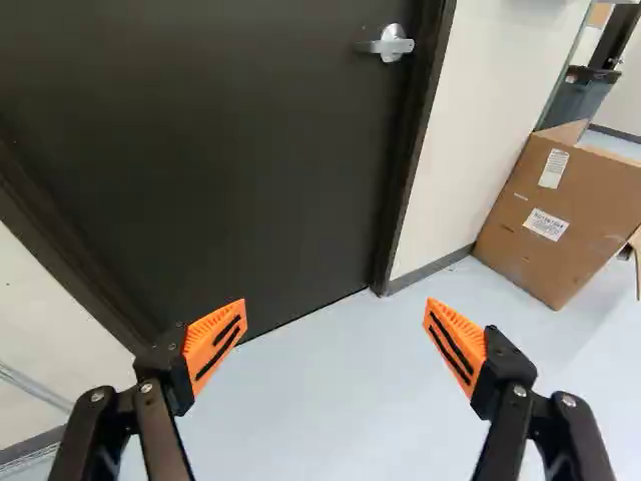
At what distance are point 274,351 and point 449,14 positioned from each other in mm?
1136

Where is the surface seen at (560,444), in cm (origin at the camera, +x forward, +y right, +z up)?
(9.2, 9.5, -7.9)

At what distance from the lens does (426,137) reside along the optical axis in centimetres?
73.2

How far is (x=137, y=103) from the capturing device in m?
0.460

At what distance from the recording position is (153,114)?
0.481 meters

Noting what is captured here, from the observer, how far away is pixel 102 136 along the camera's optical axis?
1.514 ft

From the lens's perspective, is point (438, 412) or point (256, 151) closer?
point (256, 151)

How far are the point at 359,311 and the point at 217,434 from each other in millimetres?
672

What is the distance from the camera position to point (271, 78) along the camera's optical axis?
0.523m

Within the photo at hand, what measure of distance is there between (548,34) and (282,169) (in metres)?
0.983

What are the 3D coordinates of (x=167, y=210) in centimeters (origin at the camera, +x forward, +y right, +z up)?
(59.1, -39.6, 9.8)

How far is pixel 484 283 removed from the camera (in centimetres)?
124.3

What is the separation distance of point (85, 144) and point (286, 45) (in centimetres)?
44.6

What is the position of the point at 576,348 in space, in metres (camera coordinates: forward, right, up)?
(0.974, 1.054, -0.413)

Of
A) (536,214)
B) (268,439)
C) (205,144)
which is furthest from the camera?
(536,214)

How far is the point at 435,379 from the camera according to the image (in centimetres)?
87.1

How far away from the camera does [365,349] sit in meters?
0.954

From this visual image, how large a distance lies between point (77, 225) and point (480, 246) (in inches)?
65.10

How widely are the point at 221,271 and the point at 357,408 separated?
63.5 cm

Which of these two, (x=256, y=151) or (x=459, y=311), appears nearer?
(x=256, y=151)

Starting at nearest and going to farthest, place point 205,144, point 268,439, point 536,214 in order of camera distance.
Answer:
1. point 205,144
2. point 268,439
3. point 536,214

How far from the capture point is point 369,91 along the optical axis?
0.639 meters
